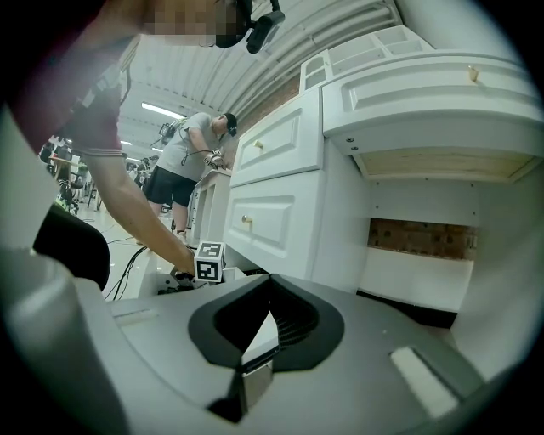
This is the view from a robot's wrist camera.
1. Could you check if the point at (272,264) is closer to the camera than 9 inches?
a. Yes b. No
b. No
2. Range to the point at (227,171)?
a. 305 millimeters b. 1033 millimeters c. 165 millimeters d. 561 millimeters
b. 1033 millimeters
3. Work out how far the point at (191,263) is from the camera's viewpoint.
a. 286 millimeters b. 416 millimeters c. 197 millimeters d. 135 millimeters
a. 286 millimeters
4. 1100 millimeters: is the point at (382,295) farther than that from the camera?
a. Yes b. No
b. No
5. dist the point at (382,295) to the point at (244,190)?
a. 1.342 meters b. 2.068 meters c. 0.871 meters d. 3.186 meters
c. 0.871 meters
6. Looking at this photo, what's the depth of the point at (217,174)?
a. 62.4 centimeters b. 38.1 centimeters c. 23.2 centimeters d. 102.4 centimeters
d. 102.4 centimeters
